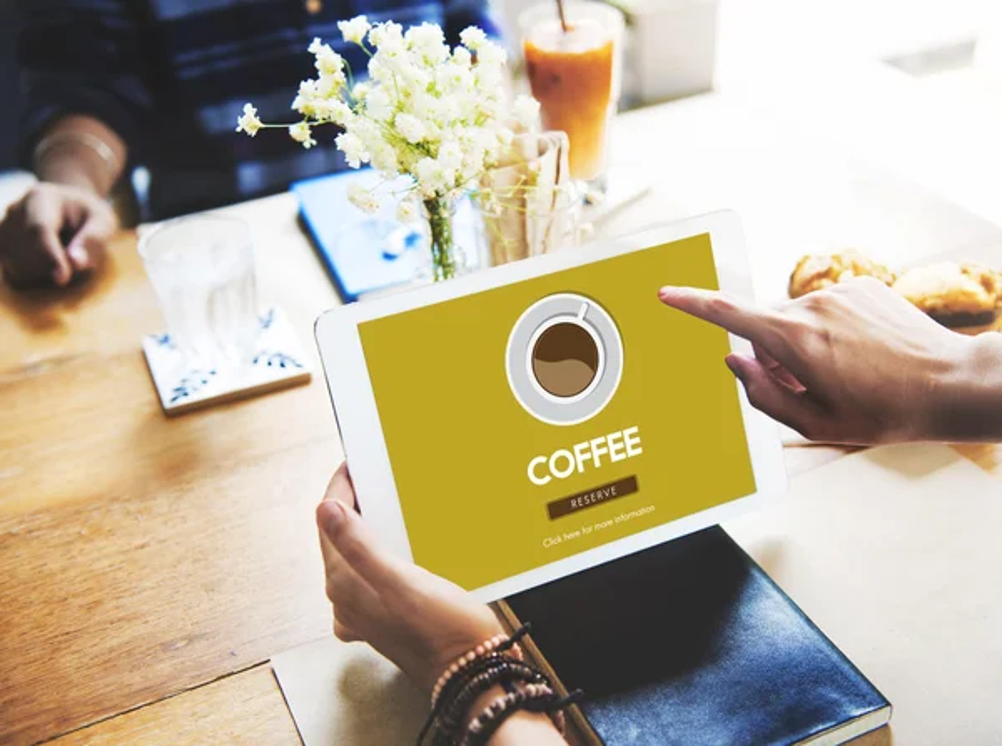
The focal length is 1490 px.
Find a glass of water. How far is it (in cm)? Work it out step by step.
Location: (206, 287)
Endpoints: (184, 217), (227, 366)
Span in the image = √((227 - 184)² + (366 - 217)²) = 155 px
True span ≈ 10.0 cm
Depth = focal length × true span / span in the image = 1490 × 10.0 / 155 = 96.1 cm
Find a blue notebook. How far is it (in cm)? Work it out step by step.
Location: (368, 236)
Endpoints: (301, 214), (475, 252)
Span in the image = √((475 - 301)² + (252 - 214)²) = 178 px
True span ≈ 13.1 cm
Depth = focal length × true span / span in the image = 1490 × 13.1 / 178 = 109.7 cm
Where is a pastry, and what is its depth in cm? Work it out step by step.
Location: (834, 271)
Endpoints: (790, 276), (884, 266)
Span in the image = √((884 - 790)² + (276 - 266)²) = 95 px
True span ≈ 6.2 cm
Depth = focal length × true span / span in the image = 1490 × 6.2 / 95 = 97.2 cm
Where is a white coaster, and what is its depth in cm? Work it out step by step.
Location: (227, 383)
Endpoints: (154, 383), (304, 354)
Span in the image = √((304 - 154)² + (383 - 354)²) = 153 px
True span ≈ 10.0 cm
Depth = focal length × true span / span in the image = 1490 × 10.0 / 153 = 97.4 cm
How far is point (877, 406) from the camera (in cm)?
78.2
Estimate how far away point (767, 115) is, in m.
1.289
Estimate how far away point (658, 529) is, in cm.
80.5
